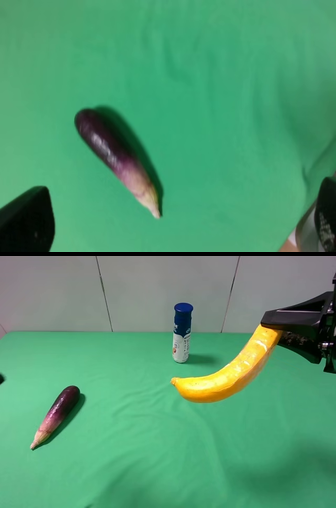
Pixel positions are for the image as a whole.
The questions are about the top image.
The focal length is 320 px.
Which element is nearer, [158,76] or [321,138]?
[321,138]

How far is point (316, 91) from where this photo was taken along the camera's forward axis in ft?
1.27

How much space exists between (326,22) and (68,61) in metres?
0.34

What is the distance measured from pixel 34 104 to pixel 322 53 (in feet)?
1.26

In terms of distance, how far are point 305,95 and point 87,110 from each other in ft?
0.88

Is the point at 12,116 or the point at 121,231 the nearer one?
the point at 121,231

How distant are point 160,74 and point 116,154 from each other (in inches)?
4.73

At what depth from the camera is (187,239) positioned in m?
0.40

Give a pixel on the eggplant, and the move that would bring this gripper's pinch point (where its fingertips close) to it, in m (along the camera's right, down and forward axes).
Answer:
[113,152], offset (-0.073, 0.000, 0.264)

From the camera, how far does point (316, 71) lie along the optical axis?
390 millimetres

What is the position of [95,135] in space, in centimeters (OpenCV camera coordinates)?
(-9.1, 1.0, 38.8)

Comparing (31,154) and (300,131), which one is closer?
(300,131)

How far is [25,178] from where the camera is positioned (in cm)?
44.5

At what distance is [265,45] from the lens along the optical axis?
0.40m

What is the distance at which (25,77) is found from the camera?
1.490ft

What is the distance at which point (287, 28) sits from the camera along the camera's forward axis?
0.40m

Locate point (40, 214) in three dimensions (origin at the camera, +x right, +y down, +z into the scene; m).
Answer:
(-0.046, 0.031, 0.114)

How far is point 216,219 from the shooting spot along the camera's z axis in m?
0.40
